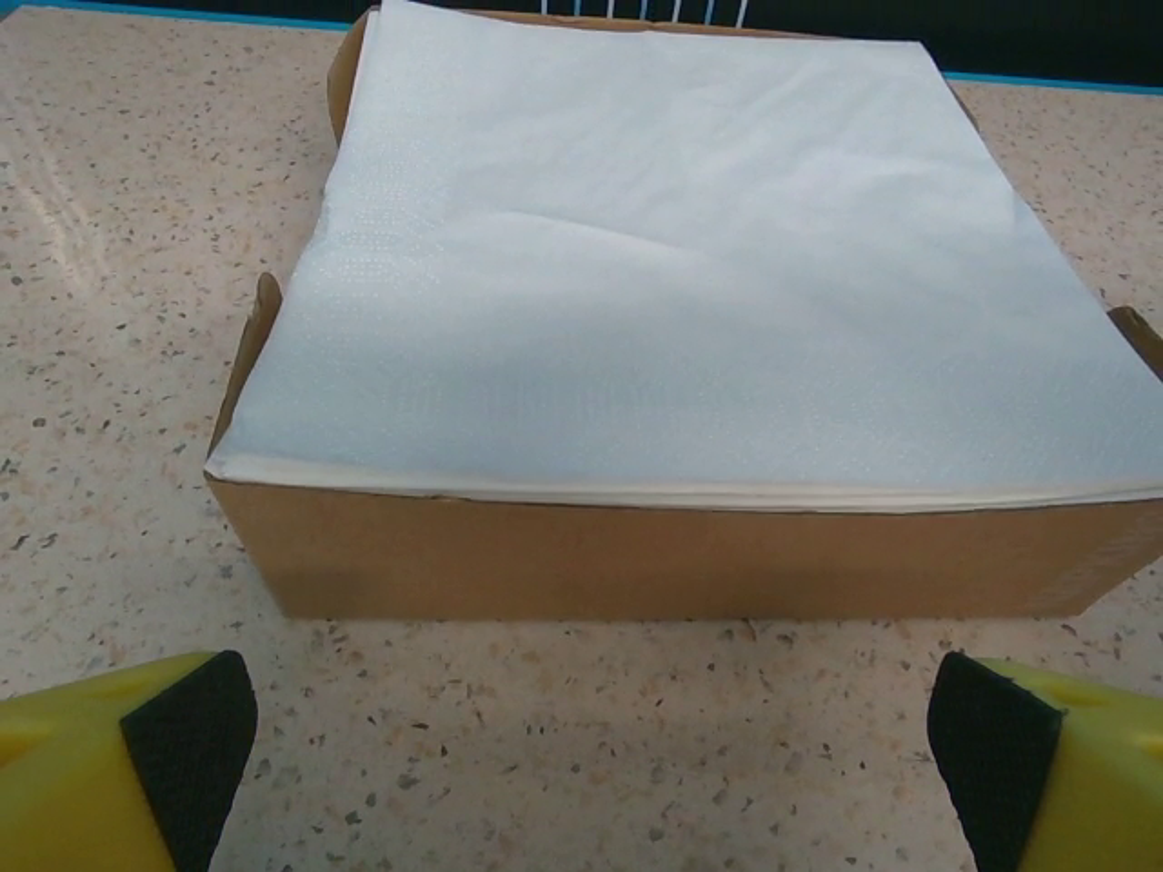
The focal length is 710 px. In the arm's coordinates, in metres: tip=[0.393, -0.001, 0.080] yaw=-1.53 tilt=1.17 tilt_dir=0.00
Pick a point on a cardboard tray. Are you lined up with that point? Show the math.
Cardboard tray: pixel (337, 553)
Where the gripper would land if lowered vertically: (557, 815)
Gap right in the picture ~ -0.048 m
Gap up in the picture ~ 0.040 m
Picture right, in the arm's axes = (cos(yaw), sin(yaw)) = (cos(-1.53), sin(-1.53)) = (0.041, -0.999)
Picture up, in the arm's axes = (-sin(yaw), cos(yaw)) = (0.999, 0.041)
Move = gap right * picture right + gap up * picture up = -0.048 * (0.041, -0.999) + 0.040 * (0.999, 0.041) = (0.038, 0.050) m
Goal = tip + move = (0.393, -0.001) + (0.038, 0.050) = (0.431, 0.049) m
Length of the move = sqrt(0.038**2 + 0.050**2) = 0.063 m
Lined up (within 0.02 m)? 0.063 >= 0.02, so no
